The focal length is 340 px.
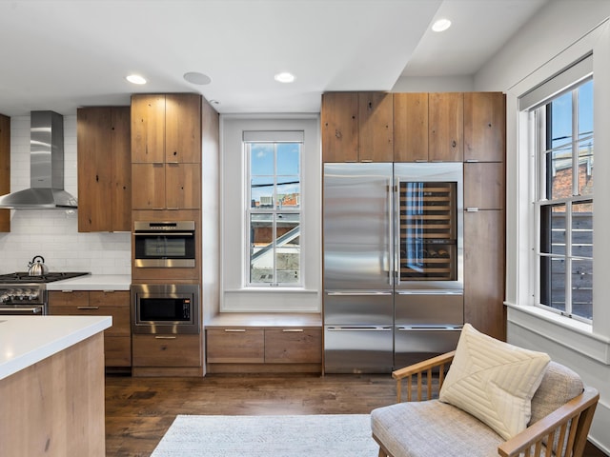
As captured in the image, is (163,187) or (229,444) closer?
(229,444)

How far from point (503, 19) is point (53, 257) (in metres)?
5.11

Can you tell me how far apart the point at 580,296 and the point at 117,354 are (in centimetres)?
393

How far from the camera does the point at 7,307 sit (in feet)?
10.4

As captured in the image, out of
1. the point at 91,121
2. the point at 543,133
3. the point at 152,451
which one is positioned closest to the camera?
the point at 152,451

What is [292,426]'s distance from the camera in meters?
2.40

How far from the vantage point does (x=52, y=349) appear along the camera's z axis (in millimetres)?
1342

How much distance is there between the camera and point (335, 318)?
3197mm

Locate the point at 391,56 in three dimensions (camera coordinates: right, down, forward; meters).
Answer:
(0.64, -1.28, 2.52)

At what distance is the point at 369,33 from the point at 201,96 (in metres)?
1.76

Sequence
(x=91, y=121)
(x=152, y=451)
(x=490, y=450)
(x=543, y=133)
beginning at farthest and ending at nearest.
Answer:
(x=91, y=121)
(x=543, y=133)
(x=152, y=451)
(x=490, y=450)

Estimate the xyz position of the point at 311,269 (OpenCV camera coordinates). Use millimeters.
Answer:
(72, 480, 3910)

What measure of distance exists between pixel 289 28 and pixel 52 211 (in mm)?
3536

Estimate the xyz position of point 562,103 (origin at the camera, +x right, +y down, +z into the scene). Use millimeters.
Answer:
(1989, -967, 2604)

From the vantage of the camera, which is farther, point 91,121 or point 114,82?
point 91,121

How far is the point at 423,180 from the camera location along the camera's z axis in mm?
3164

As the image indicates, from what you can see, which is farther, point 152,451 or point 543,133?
point 543,133

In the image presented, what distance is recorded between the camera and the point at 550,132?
279 centimetres

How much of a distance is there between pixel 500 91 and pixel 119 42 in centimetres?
325

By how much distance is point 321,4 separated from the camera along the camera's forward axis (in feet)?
6.22

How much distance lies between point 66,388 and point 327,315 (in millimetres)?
2137

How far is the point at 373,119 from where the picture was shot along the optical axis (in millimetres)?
3172

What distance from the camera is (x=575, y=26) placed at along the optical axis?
2.29 m
